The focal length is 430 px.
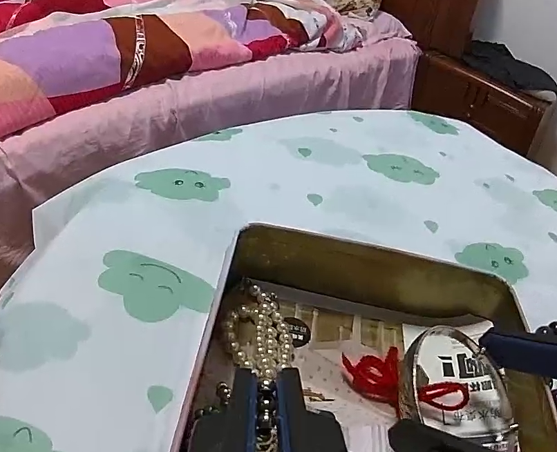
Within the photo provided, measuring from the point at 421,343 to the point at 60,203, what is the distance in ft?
0.86

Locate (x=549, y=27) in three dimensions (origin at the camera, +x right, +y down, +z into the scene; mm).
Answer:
(1139, -868, 1386)

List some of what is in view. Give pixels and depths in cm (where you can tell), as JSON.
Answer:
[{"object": "gold tin box", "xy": [402, 257], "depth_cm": 20.5}, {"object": "bed", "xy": [91, 72], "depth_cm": 71.2}, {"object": "silver bangle", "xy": [410, 360]}, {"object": "red cord charm", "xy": [371, 369]}, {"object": "pearl necklace", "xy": [264, 328]}]

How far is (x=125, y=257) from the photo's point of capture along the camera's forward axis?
22.6cm

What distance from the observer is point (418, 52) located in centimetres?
150.3

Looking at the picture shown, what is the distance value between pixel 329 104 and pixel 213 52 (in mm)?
398

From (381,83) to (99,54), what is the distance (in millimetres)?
964

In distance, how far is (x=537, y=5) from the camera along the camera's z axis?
4.519 feet

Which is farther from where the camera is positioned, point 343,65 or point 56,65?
point 343,65

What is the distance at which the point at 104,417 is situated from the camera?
0.15 metres

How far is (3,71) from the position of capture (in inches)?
23.50

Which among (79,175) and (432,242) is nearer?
(432,242)

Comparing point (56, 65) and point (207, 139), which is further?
point (56, 65)

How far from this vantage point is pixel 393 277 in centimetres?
21.4

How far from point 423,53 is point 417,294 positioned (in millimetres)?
1559

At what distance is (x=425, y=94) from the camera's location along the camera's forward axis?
5.105ft

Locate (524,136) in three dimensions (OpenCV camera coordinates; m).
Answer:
(0.889, -0.343, 1.340)

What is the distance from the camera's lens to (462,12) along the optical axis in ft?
4.75
